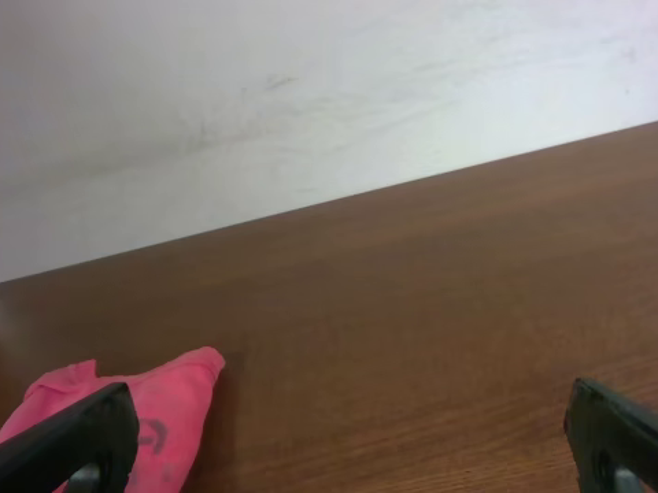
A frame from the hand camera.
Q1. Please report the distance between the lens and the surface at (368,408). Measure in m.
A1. 0.305

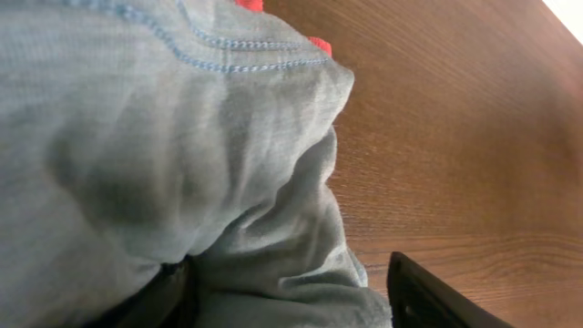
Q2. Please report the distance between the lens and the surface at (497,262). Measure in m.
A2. 0.259

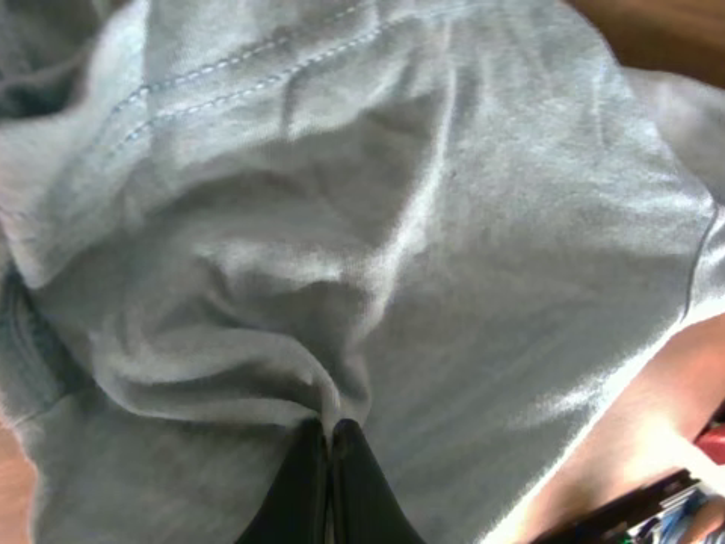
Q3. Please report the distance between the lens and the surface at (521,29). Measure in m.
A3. 0.174

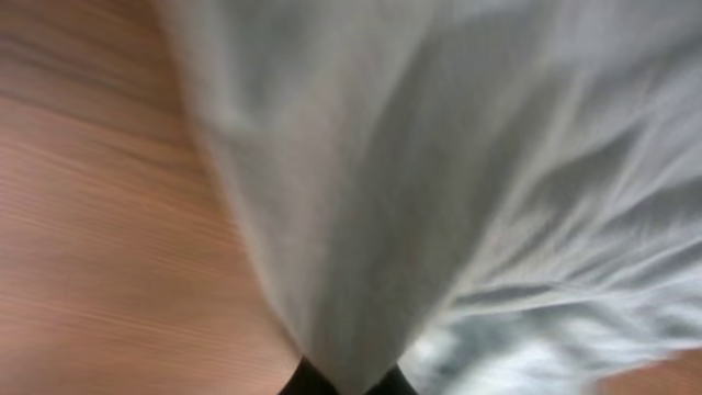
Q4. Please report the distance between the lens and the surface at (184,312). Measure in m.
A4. 0.126

